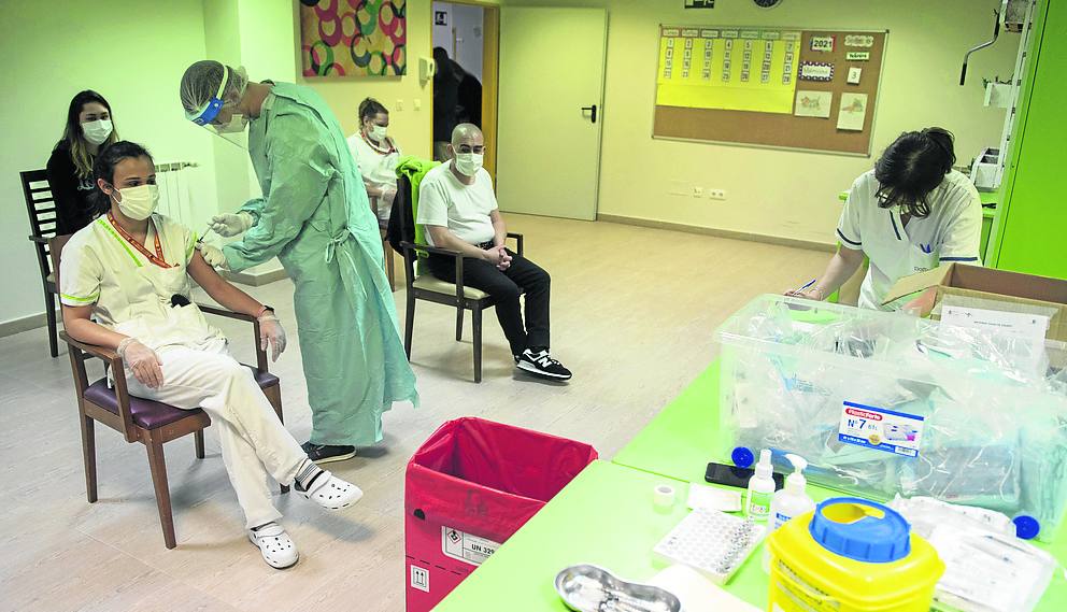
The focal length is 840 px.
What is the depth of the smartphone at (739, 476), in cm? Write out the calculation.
Opposite edges: (705, 470), (783, 484)
Real size across the line of sight ≈ 15.1 cm
Size in pixels = √((783 − 705)² + (484 − 470)²) = 79 px
Distance from the camera = focal length × real size ÷ size in pixels = 840 × 15.1 ÷ 79 = 160.6 cm
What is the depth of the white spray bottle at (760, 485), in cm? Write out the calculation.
Opposite edges: (768, 449), (756, 520)
Real size across the line of sight ≈ 12.6 cm
Size in pixels = √((768 − 756)² + (520 − 449)²) = 72 px
Distance from the camera = focal length × real size ÷ size in pixels = 840 × 12.6 ÷ 72 = 147.0 cm
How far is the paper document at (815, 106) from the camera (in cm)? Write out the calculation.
Opposite edges: (794, 104), (831, 104)
Real size across the line of sight ≈ 28.8 cm
Size in pixels = 831 − 794 = 37 px
Distance from the camera = focal length × real size ÷ size in pixels = 840 × 28.8 ÷ 37 = 653.8 cm
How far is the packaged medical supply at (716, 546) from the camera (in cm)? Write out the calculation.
Opposite edges: (653, 551), (765, 529)
Real size across the line of sight ≈ 18.7 cm
Size in pixels = √((765 − 653)² + (551 − 529)²) = 114 px
Distance from the camera = focal length × real size ÷ size in pixels = 840 × 18.7 ÷ 114 = 137.8 cm
